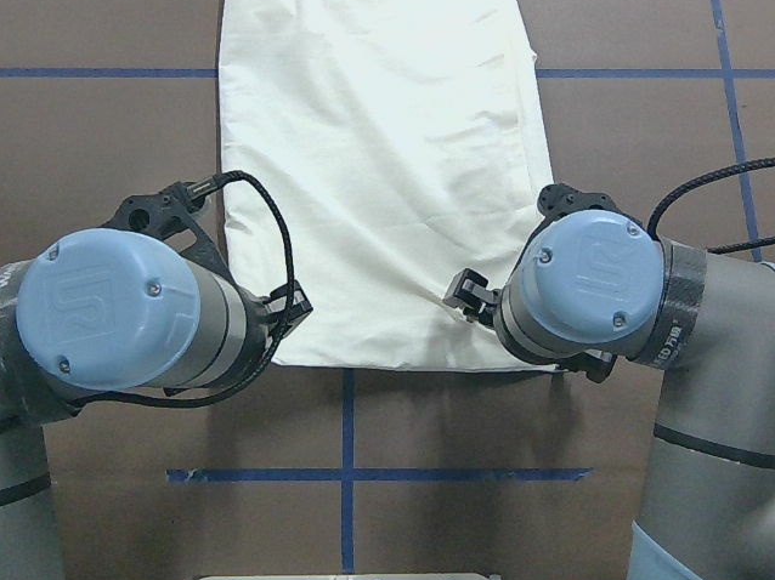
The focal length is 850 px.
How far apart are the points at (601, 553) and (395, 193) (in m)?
0.374
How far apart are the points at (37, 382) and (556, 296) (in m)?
0.282
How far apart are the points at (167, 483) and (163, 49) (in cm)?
43.8
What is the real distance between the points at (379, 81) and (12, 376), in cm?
54.2
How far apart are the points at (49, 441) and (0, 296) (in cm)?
39.4
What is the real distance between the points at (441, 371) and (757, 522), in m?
0.341
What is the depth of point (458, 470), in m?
0.760
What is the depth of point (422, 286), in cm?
79.8
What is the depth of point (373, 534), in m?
0.737
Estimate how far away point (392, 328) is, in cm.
77.4
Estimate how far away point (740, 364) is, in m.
0.492
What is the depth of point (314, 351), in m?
0.738
